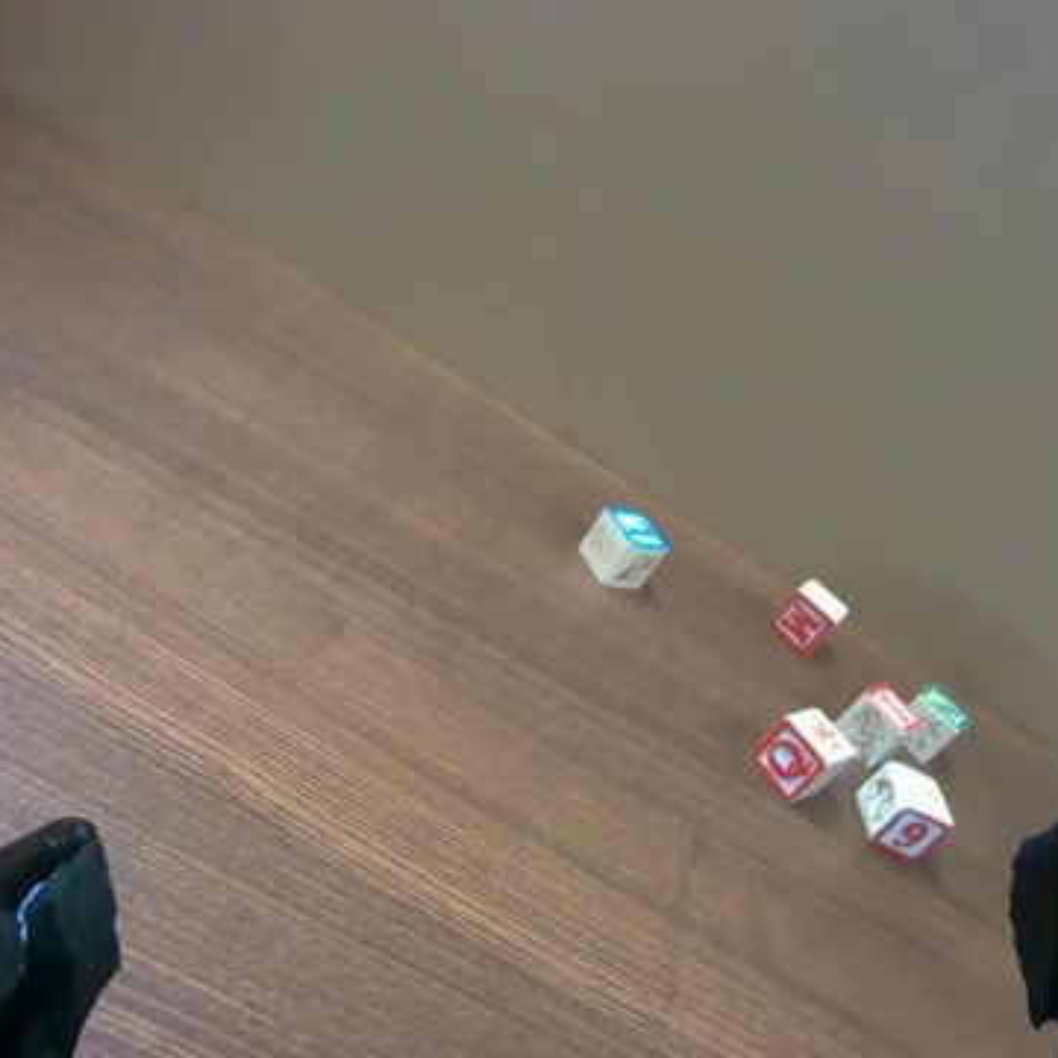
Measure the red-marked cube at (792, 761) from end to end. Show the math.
Physical size ≈ 3.8 cm
Opposite edges: (770, 781), (833, 727)
Size in the image = sqrt((833 - 770)^2 + (781 - 727)^2) = 83 px
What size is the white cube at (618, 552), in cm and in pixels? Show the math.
Physical size ≈ 4.4 cm
Opposite edges: (599, 578), (648, 515)
Size in the image = sqrt((648 - 599)^2 + (578 - 515)^2) = 80 px
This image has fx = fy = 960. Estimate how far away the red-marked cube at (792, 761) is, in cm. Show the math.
Distance from the camera = focal length * physical size / size in the image = 960 * 3.8 / 83 = 44.0 cm
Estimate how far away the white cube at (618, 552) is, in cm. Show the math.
Distance from the camera = focal length * physical size / size in the image = 960 * 4.4 / 80 = 52.8 cm
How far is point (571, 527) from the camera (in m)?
0.541
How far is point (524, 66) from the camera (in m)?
0.547
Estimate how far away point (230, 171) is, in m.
0.599
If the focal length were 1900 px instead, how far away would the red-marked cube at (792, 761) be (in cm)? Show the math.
Distance from the camera = focal length * physical size / size in the image = 1900 * 3.8 / 83 = 87.0 cm
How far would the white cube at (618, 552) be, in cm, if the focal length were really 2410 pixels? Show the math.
Distance from the camera = focal length * physical size / size in the image = 2410 * 4.4 / 80 = 132.6 cm
